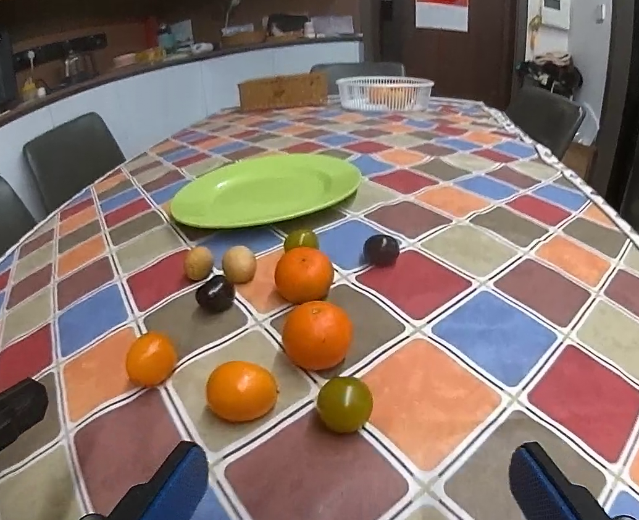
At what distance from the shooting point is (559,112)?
2.064 feet

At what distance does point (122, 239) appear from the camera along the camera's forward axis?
1.335 ft

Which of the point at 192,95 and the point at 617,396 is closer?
the point at 617,396

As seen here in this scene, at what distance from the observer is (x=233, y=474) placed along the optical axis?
0.525 feet

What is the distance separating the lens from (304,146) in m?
0.64

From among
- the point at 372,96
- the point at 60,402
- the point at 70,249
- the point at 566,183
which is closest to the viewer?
the point at 60,402

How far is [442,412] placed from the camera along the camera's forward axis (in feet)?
0.59

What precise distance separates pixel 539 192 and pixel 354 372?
0.38 metres

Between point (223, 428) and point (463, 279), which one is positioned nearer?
point (223, 428)

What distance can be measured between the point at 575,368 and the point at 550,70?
85.95 inches

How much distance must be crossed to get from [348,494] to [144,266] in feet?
0.94

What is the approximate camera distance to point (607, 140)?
1476 mm

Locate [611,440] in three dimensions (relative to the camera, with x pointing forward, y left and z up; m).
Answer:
(0.145, -0.159, -0.092)

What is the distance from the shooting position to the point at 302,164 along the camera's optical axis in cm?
50.0

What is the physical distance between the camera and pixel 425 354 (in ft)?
0.71

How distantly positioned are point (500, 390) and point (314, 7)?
7.903 ft

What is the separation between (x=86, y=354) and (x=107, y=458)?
0.10 metres

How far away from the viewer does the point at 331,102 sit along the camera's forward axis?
109.2 centimetres

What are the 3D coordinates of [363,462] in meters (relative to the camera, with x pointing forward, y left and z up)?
(0.160, -0.020, -0.095)

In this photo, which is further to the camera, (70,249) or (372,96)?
(372,96)

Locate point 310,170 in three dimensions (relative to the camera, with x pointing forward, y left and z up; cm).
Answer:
(48.7, 1.3, 11.7)

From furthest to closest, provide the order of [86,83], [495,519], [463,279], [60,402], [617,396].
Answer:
[86,83], [463,279], [60,402], [617,396], [495,519]

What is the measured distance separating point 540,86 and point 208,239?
2.18m
